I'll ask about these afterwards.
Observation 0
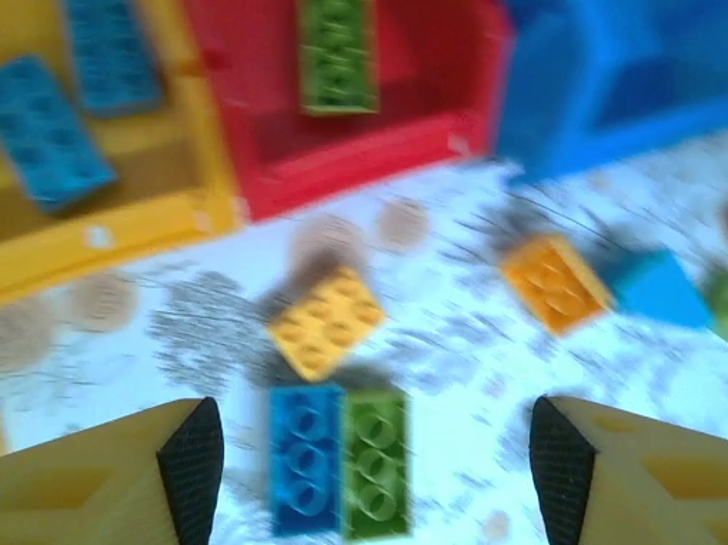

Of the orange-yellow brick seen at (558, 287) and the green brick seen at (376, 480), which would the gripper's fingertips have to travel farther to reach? orange-yellow brick
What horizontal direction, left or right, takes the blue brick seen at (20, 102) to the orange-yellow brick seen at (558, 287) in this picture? right
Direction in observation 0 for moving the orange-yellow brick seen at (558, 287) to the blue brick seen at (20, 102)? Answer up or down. up
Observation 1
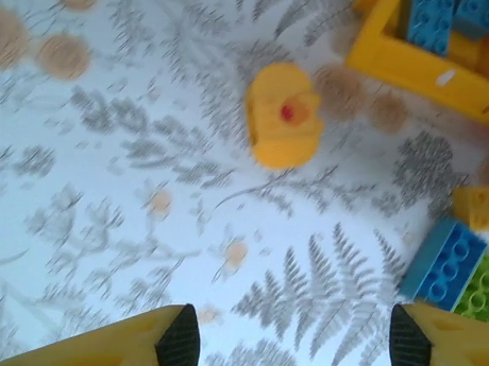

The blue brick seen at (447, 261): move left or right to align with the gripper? left
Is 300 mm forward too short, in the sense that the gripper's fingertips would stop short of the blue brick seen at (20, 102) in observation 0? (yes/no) No
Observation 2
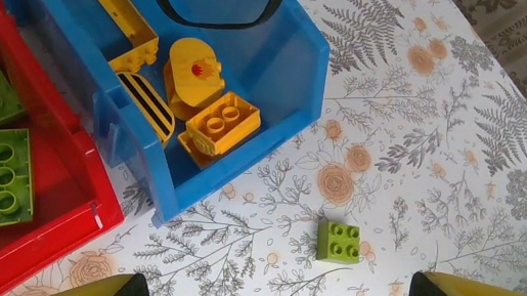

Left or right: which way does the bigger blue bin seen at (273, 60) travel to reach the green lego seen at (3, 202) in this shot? left
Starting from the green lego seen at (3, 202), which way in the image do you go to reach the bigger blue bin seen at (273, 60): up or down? up
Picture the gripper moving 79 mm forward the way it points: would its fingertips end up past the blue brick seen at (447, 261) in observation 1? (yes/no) No
